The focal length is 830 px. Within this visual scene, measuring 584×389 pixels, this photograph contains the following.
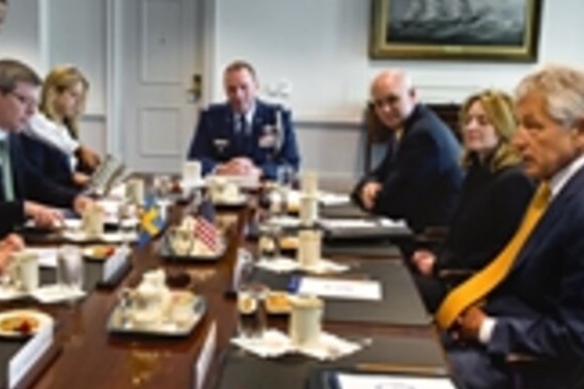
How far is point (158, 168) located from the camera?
26.5 ft

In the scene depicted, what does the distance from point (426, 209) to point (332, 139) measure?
13.9ft

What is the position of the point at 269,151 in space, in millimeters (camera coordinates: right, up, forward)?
(-130, 236, 4636)

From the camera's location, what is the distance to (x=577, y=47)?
7.82m

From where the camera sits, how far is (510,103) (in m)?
2.90

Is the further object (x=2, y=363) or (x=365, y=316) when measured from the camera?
(x=365, y=316)

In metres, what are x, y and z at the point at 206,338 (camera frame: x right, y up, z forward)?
(-0.17, -0.29, 1.67)

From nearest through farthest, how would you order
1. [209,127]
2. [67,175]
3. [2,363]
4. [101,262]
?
[2,363]
[101,262]
[67,175]
[209,127]

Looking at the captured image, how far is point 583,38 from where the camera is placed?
7.79 metres

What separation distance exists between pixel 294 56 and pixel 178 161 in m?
1.49

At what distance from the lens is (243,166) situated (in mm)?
4158

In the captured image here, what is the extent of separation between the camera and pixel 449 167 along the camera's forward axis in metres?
3.59

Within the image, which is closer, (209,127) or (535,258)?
(535,258)

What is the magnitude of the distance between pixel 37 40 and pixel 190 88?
149cm

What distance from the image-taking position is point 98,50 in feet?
25.6

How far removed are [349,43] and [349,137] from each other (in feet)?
2.83

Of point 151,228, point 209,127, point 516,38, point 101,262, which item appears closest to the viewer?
point 101,262

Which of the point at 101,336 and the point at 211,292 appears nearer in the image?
the point at 101,336

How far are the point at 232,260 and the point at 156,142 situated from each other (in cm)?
578

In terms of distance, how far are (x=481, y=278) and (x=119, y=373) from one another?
1.26m

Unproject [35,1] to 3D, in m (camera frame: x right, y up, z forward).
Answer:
(-2.35, 1.78, 7.48)

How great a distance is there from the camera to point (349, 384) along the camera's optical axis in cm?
143

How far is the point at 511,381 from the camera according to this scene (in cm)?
215
